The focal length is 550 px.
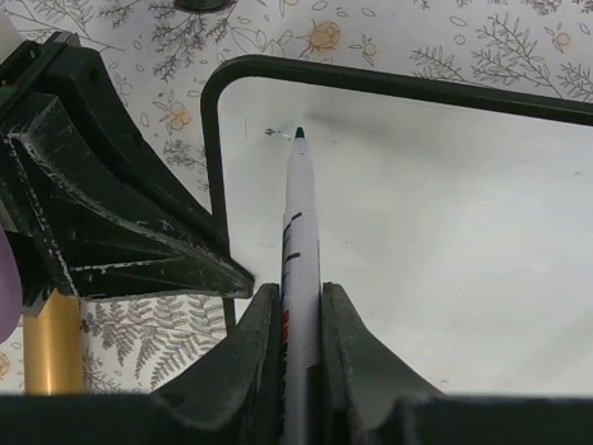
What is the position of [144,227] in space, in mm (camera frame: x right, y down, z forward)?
(-61, 2, 222)

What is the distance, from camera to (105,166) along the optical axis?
22.4 centimetres

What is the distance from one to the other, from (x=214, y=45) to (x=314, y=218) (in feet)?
0.786

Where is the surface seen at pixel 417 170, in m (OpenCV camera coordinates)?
(0.042, -0.018, 0.192)

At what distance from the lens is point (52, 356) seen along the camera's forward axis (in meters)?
0.332

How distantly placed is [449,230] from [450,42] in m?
0.177

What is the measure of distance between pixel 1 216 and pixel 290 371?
0.499ft

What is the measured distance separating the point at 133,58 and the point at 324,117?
0.736 ft

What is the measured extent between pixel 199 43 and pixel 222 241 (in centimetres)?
17.2

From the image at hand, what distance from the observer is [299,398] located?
10.1cm

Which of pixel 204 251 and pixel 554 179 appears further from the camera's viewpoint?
pixel 204 251

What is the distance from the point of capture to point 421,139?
0.597 feet

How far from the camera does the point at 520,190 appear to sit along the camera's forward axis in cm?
19.0

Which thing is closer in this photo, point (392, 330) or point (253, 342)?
point (253, 342)

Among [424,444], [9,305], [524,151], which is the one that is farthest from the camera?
[524,151]

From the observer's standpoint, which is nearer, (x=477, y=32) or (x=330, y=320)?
(x=330, y=320)

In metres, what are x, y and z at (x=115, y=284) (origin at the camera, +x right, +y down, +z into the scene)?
(-0.082, 0.028, 0.251)

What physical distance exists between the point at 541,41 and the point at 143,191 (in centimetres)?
25.8

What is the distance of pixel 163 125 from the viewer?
357 mm

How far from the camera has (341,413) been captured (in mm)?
71

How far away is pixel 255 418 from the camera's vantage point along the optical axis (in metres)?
0.071

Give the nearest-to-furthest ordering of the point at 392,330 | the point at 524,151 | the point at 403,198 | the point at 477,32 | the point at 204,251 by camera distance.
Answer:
the point at 524,151, the point at 403,198, the point at 204,251, the point at 392,330, the point at 477,32

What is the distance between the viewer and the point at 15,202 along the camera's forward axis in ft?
0.651
